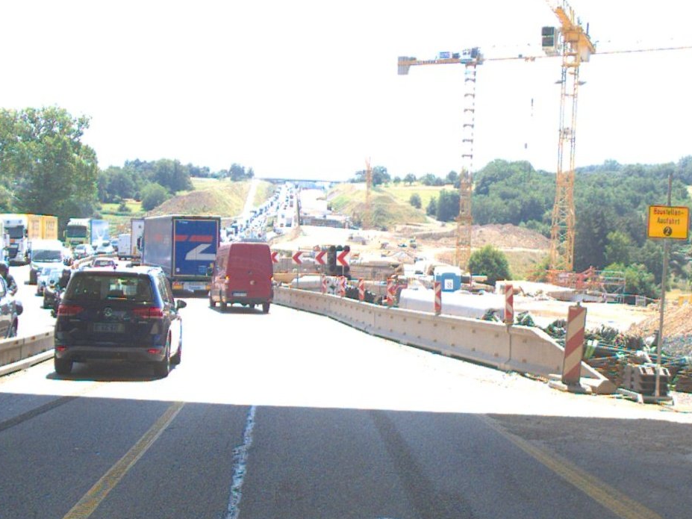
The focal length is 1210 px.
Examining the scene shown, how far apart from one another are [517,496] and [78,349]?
10.1m

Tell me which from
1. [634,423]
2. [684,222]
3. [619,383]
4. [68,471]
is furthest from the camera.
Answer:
[619,383]

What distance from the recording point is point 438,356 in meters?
25.1

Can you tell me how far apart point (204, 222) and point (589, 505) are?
55003mm

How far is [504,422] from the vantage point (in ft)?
44.9

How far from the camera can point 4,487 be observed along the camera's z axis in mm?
8759

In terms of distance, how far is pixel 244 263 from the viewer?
4660 cm

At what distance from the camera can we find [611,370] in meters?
19.0

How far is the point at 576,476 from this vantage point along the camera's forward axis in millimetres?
9857

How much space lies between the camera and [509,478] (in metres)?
9.64

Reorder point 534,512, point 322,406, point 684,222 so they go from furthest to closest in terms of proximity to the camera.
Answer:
point 684,222
point 322,406
point 534,512

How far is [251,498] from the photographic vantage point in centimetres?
858

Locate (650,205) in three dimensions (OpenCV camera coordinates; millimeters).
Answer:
(4293, -723, 17016)

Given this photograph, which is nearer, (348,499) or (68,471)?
(348,499)

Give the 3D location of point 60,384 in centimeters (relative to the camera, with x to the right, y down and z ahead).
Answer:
(-417, 175, 1755)

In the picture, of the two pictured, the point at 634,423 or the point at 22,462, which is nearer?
the point at 22,462

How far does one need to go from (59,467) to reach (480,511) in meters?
3.64

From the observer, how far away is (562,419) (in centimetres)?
1406

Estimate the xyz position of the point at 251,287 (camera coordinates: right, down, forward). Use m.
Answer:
(-3.65, 1.05, 46.62)

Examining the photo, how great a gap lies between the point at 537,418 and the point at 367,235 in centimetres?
3094

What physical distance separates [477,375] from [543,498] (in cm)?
1130

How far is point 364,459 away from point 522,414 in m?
4.43
